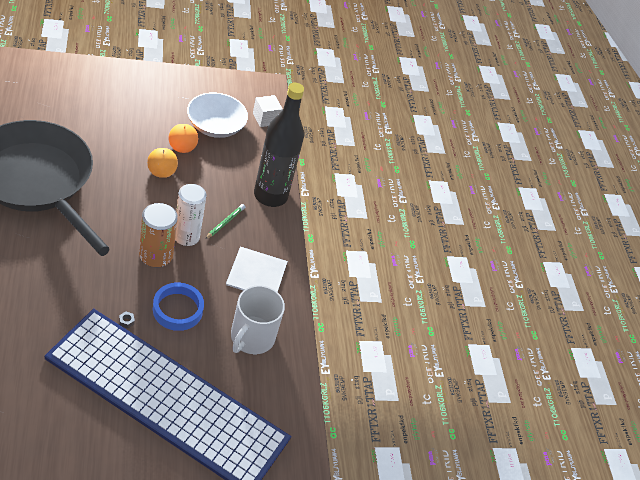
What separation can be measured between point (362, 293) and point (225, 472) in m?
1.476

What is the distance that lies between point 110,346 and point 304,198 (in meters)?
1.616

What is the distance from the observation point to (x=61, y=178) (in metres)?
1.799

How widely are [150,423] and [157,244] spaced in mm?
348

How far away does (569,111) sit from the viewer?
12.328ft

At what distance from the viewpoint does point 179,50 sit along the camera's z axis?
3486 mm

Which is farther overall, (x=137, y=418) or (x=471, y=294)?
(x=471, y=294)

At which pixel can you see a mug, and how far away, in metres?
(258, 310), 1.660 metres

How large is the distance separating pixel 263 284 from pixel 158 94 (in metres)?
0.583

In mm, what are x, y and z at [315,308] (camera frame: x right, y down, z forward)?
(-14, 220, 2801)

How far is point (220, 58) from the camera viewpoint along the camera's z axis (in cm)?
350.6

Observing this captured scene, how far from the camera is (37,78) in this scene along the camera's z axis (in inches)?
77.94

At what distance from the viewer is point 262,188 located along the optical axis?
184.4 cm

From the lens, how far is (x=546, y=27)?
13.608 ft

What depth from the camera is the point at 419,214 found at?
3.170 meters

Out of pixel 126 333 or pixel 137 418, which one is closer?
pixel 137 418

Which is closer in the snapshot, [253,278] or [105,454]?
[105,454]

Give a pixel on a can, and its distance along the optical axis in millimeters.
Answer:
(190, 214), 1681 millimeters

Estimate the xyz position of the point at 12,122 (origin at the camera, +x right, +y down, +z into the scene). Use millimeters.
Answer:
(-639, -244, 1815)
